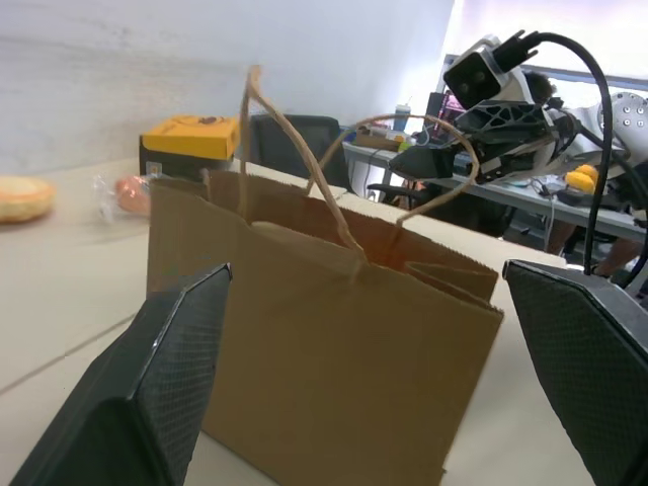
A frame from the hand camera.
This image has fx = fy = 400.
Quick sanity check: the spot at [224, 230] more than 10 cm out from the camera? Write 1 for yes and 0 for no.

1

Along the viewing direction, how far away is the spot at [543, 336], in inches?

The camera is 3 in from the spot at [543, 336].

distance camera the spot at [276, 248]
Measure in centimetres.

Looks like 20 cm.

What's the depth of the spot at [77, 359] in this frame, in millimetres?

Depth: 334 mm.

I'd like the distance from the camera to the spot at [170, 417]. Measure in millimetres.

Roughly 63 mm.

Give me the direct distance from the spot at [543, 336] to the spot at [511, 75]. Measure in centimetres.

Best guess: 32 cm.

